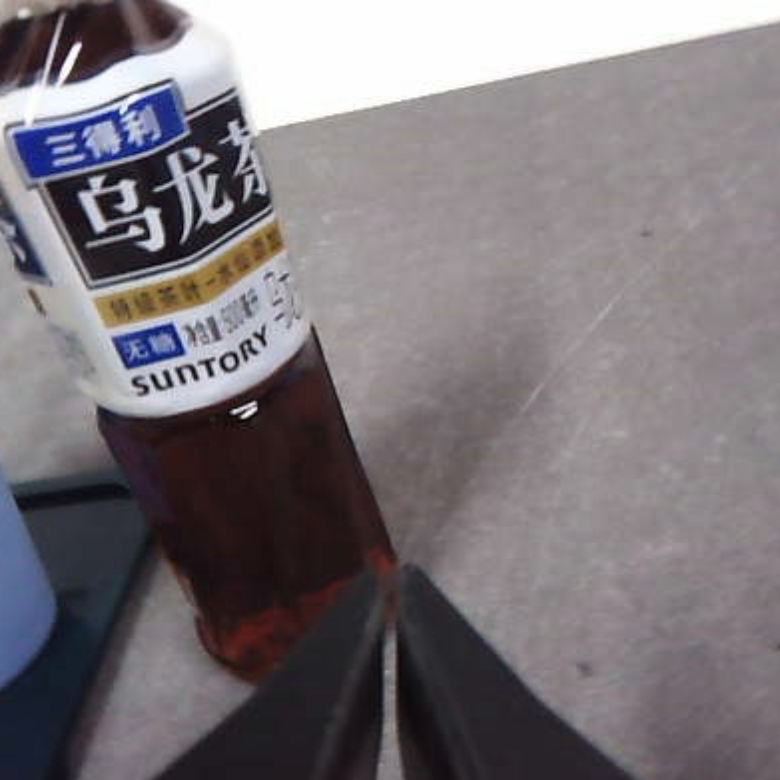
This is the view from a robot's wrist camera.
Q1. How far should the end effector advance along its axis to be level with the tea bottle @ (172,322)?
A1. about 8.0 cm

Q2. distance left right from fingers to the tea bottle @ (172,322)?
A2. 4.6 cm to the left

